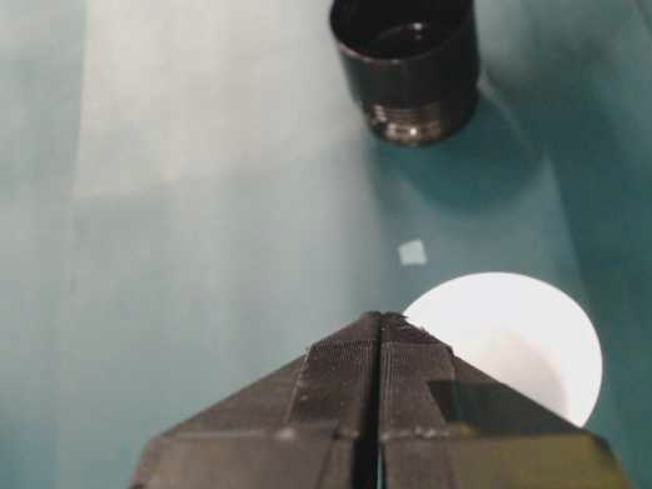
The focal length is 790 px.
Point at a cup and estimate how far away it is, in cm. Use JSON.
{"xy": [513, 338], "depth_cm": 31.5}
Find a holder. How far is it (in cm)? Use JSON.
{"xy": [404, 64], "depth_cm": 35.6}
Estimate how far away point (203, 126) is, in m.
0.457
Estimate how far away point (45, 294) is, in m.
0.417
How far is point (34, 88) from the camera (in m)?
0.498
